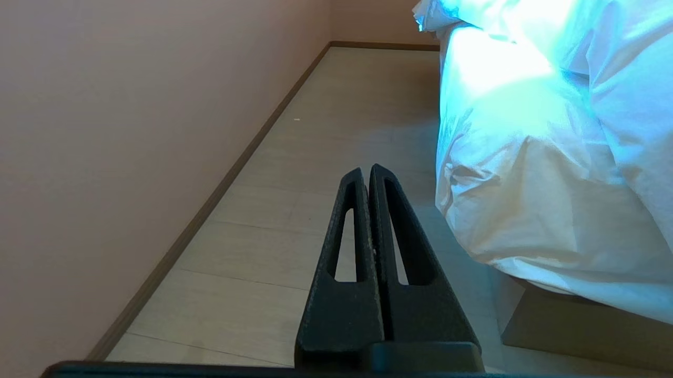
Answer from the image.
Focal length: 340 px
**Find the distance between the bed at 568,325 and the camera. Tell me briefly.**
Roughly 70.9 centimetres from the viewpoint.

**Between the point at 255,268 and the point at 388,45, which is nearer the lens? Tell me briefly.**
Going with the point at 255,268.

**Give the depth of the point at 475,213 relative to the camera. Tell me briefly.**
Somewhere near 52.1 centimetres.

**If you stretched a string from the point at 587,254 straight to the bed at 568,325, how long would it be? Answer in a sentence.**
My estimate is 33.0 centimetres.

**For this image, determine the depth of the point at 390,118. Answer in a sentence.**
Its depth is about 167.4 centimetres.

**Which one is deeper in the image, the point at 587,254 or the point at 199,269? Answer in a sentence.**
The point at 199,269 is further.

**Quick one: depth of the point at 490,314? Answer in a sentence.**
It's roughly 88.0 centimetres from the lens.

